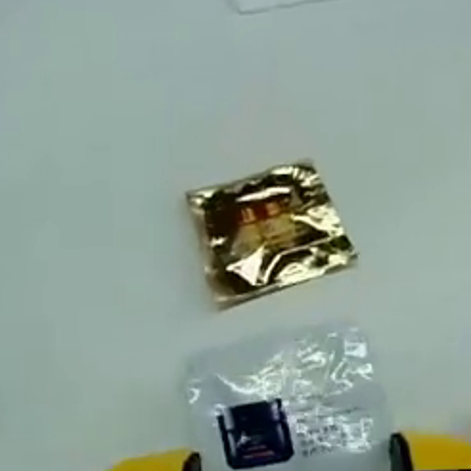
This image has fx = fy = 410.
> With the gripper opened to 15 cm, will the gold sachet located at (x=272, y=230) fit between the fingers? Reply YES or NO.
YES.
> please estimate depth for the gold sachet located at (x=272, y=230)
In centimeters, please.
17.9
